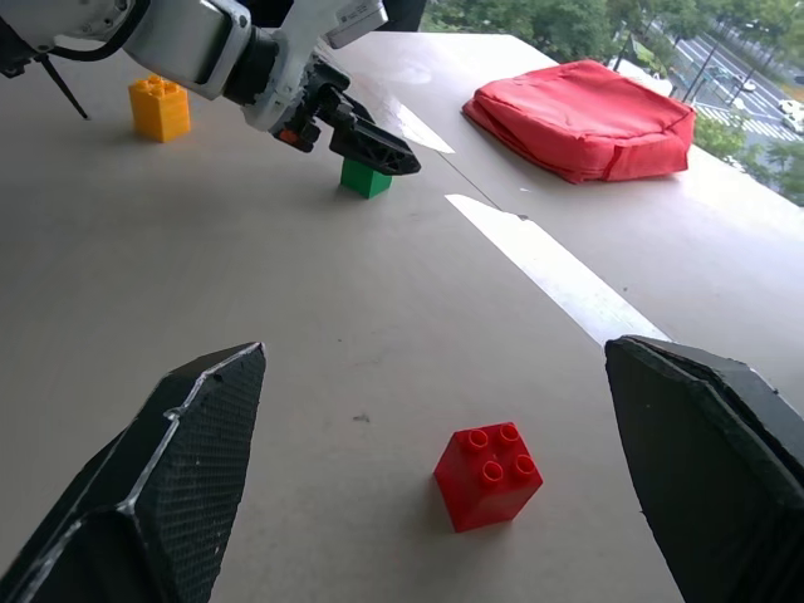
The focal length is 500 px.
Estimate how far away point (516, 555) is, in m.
0.21
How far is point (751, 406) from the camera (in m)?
0.07
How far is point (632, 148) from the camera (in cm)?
48.2
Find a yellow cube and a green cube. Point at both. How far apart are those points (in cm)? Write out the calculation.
Yellow cube: pixel (160, 107), depth ≈ 38.8 cm
Green cube: pixel (367, 176), depth ≈ 39.4 cm
Difference in the image plane ≈ 17.2 cm
Depth difference = 39.4 - 38.8 = 0.6 cm
Total distance = √(difference in the image plane² + depth difference²) = √(17.2² + 0.6²) = 17.2 cm
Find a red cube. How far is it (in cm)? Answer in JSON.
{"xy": [491, 475], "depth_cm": 20.1}
